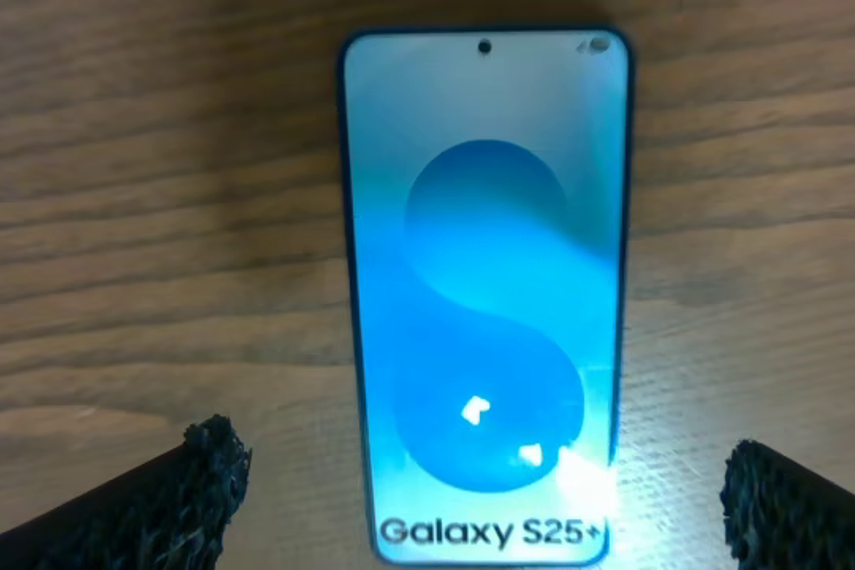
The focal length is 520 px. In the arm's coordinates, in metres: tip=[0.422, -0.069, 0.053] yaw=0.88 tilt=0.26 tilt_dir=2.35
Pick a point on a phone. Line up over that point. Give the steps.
Phone: at (485, 111)
Where the gripper would land: (475, 365)
Offset right in the picture: about 0.002 m
Offset up in the picture: about 0.071 m
Picture right, in the arm's axes = (cos(yaw), sin(yaw)) = (cos(0.88), sin(0.88)) = (0.637, 0.771)
Picture up, in the arm's axes = (-sin(yaw), cos(yaw)) = (-0.771, 0.637)
Move = offset right * picture right + offset up * picture up = 0.002 * (0.637, 0.771) + 0.071 * (-0.771, 0.637) = (-0.053, 0.047) m
New position = tip + move = (0.422, -0.069) + (-0.053, 0.047) = (0.369, -0.022) m
Length of the move = sqrt((-0.053)^2 + 0.047^2) = 0.071 m
Lined up before moving (within 0.02 m)? 0.071 >= 0.02, so no
